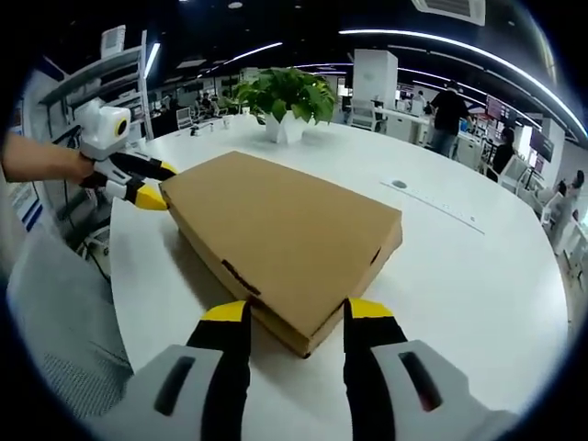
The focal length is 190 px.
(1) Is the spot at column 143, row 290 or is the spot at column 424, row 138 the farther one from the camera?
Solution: the spot at column 424, row 138
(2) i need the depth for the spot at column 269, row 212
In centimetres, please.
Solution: about 16.8 cm
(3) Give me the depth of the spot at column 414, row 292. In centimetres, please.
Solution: about 19.6 cm
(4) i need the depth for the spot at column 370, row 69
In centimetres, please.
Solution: about 385.6 cm
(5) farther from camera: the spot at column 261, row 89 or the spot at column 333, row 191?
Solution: the spot at column 261, row 89
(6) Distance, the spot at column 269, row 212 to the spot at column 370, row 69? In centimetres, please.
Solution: about 587.5 cm
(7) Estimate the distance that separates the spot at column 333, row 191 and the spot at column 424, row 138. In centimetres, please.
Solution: about 326.9 cm
